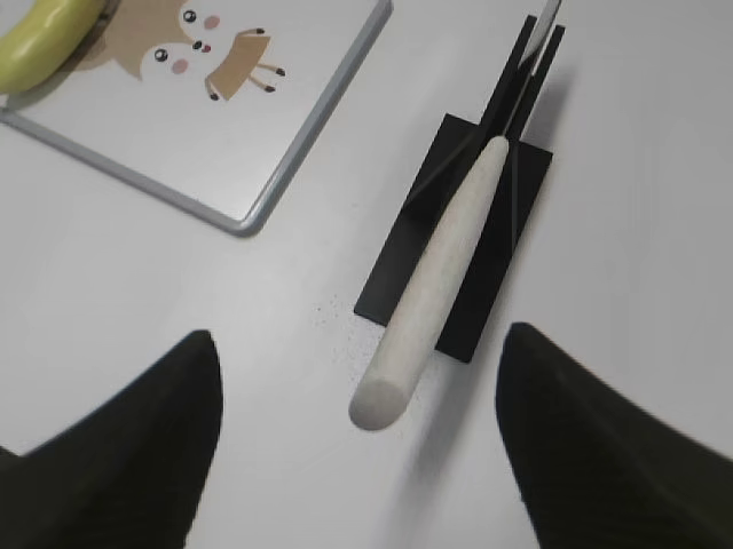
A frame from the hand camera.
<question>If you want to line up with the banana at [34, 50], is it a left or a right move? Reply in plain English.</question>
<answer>In the photo, the banana at [34, 50] is found to the left of the gripper.</answer>
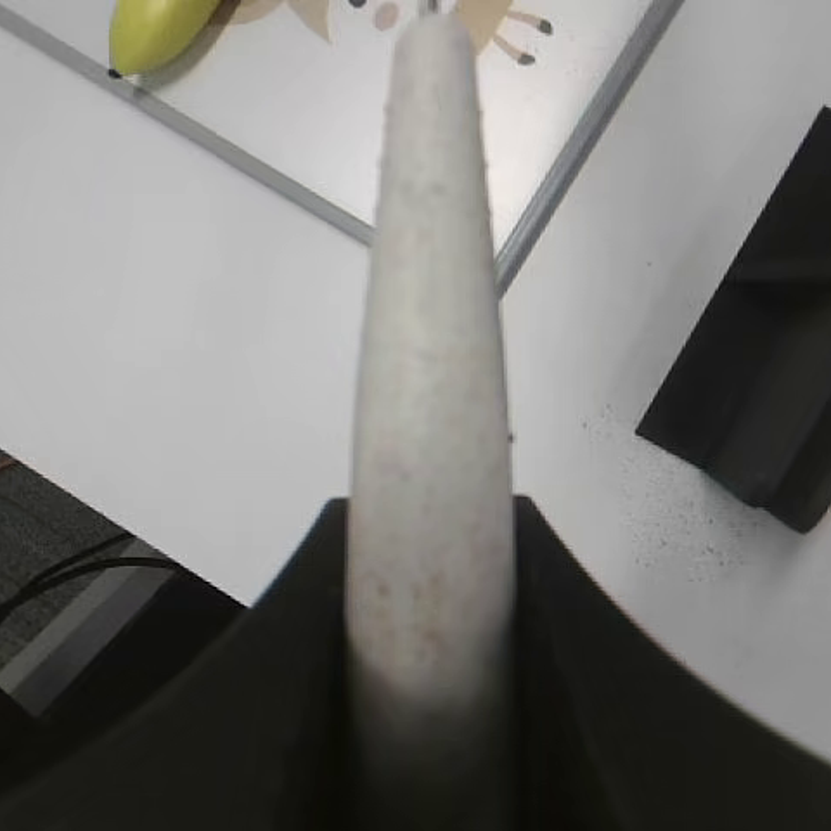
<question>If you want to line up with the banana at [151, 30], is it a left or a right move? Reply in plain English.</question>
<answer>In the photo, the banana at [151, 30] is found to the left of the gripper.</answer>
